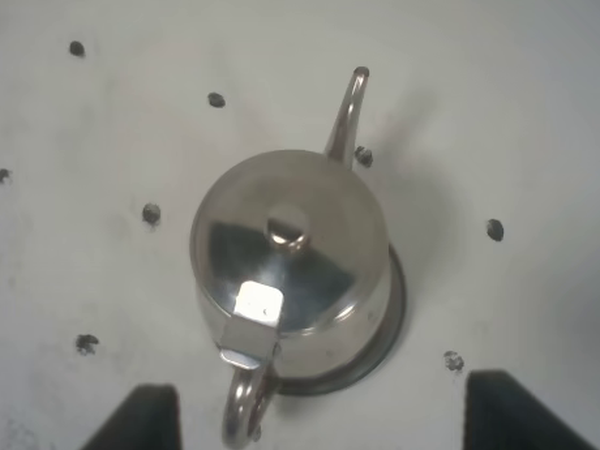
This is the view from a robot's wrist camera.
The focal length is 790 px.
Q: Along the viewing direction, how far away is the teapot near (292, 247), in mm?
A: About 281 mm.
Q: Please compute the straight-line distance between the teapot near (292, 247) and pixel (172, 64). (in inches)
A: About 7.4 in.
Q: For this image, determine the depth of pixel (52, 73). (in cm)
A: About 43.1 cm.
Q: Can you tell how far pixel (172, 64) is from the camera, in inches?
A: About 16.9 in.
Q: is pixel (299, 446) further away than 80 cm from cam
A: No.
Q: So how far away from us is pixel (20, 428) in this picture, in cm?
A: About 36.7 cm.
